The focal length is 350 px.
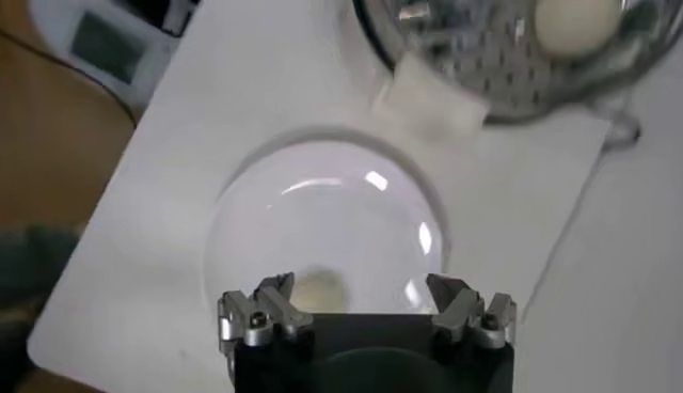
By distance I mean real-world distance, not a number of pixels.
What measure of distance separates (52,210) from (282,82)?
1011mm

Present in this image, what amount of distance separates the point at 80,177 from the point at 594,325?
51.84 inches

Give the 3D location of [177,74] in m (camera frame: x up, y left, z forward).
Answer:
(0.160, 0.213, 0.447)

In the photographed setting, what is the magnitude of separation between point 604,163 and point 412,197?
0.304 metres

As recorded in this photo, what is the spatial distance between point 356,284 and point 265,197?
170mm

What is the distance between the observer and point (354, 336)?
0.148 m

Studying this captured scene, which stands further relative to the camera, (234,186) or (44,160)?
(44,160)

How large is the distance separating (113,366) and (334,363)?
0.455 m

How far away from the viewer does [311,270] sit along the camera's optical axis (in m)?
0.473

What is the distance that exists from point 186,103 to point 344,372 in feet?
1.392

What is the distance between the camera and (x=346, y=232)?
1.566 ft

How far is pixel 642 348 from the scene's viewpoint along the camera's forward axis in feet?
1.786

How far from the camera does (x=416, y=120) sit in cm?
31.5

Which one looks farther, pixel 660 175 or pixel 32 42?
pixel 32 42

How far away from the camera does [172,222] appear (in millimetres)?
450

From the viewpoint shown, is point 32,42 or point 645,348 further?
point 32,42

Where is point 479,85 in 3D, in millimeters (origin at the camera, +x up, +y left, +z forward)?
(114, -134, 351)

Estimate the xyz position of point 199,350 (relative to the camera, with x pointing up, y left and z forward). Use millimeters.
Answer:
(-196, 191, 459)

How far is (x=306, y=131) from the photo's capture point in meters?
0.470

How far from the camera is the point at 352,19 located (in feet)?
1.547

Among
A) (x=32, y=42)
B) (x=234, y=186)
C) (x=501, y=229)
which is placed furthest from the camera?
(x=32, y=42)

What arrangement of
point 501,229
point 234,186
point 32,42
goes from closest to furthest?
point 234,186 → point 501,229 → point 32,42

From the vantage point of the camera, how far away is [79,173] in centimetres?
105.7
